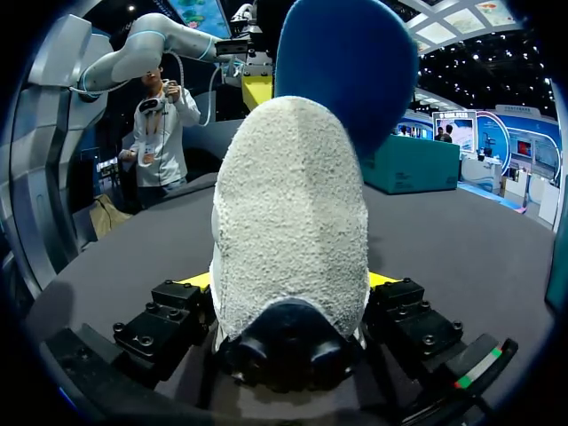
### What's the distance from my viewpoint to the spot at pixel (x=142, y=266)? I need it in centimeters.
16.8 cm.

### Please report the distance between the lens and the spot at pixel (x=177, y=218). I need it in centimeters.
31.7 cm.

### Is the spot at pixel (x=141, y=161) nearer than 50 cm to the camera or not?
No.

### At what distance from the camera does the spot at pixel (x=224, y=220) appear? I need it in centimeters.
5.1 cm.

